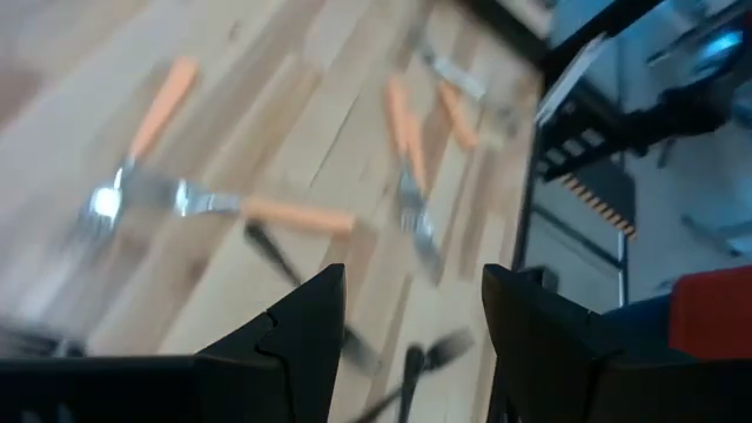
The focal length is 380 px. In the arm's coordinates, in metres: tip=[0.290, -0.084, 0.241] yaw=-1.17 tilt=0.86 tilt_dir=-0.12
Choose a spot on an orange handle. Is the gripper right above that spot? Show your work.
Orange handle: pixel (183, 71)
Going straight down, the gripper lands at: (243, 333)
Gap right in the picture ≈ -0.084 m
Gap up in the picture ≈ 0.232 m
Picture right, in the arm's axes = (cos(yaw), sin(yaw)) = (cos(-1.17), sin(-1.17)) = (0.390, -0.921)
Picture up, in the arm's axes = (-sin(yaw), cos(yaw)) = (0.921, 0.390)
Move = gap right × picture right + gap up × picture up = -0.084 × (0.390, -0.921) + 0.232 × (0.921, 0.390) = (0.181, 0.168) m
Goal = tip + move = (0.290, -0.084) + (0.181, 0.168) = (0.471, 0.084) m
Distance to move = √(0.181² + 0.168²) = 0.247 m
Lined up (within 0.02 m)? 0.247 ≥ 0.02, so no
